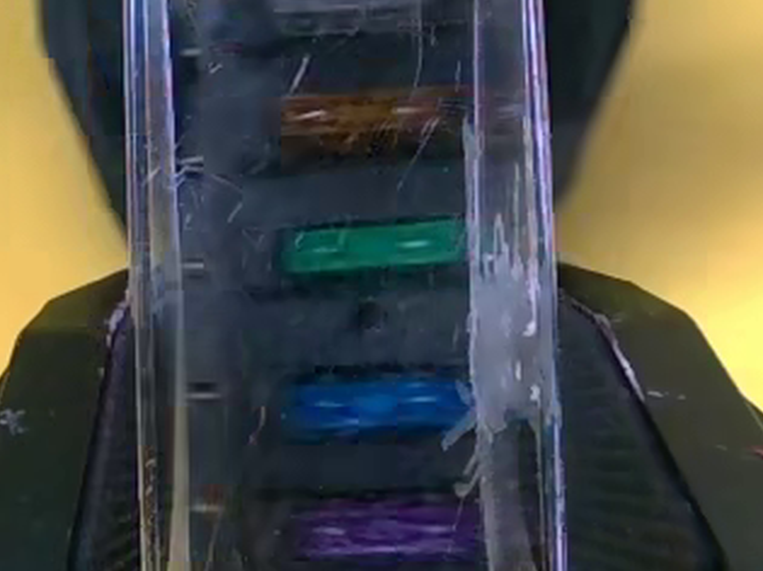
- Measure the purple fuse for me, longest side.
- About 1.8 cm.
